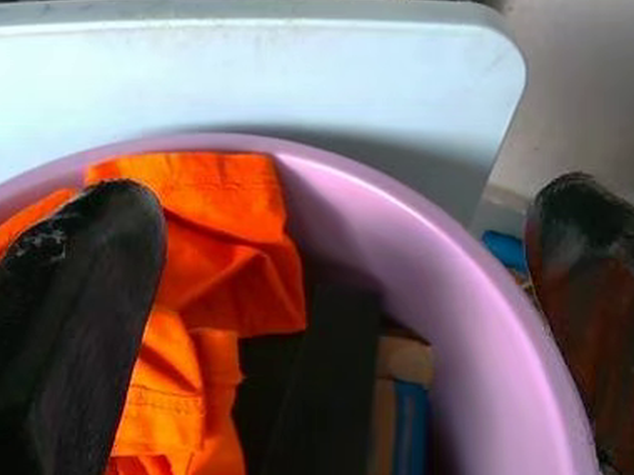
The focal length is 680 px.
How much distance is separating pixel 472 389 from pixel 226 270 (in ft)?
0.42

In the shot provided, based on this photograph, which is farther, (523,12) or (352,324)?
(523,12)

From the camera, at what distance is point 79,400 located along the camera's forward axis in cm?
6.9

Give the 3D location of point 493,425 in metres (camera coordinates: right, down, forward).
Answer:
(0.080, 0.085, 0.314)

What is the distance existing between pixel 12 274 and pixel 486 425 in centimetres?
28.6

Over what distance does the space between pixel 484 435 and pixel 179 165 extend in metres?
0.19

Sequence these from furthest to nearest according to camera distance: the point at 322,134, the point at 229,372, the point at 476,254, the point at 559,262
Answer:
the point at 322,134 → the point at 476,254 → the point at 229,372 → the point at 559,262

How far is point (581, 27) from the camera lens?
29.15 inches

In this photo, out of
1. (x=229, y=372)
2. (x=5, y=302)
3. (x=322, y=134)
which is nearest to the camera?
(x=5, y=302)

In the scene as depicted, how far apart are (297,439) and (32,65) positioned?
21.6 centimetres

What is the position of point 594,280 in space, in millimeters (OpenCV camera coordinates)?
(34, 5, 83)

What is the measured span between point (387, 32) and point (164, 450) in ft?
0.66

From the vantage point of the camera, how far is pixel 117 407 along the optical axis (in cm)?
8.5

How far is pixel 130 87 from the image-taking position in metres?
0.33

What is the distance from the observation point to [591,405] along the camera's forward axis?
0.291 ft

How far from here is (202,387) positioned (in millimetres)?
221

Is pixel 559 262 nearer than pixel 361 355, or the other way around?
pixel 559 262

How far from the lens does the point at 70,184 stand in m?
0.32

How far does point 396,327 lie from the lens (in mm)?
366

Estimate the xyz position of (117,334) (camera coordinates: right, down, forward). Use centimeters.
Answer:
(-2.4, 1.2, 8.2)

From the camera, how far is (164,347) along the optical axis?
22.4 cm

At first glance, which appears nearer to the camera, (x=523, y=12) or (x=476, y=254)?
(x=476, y=254)
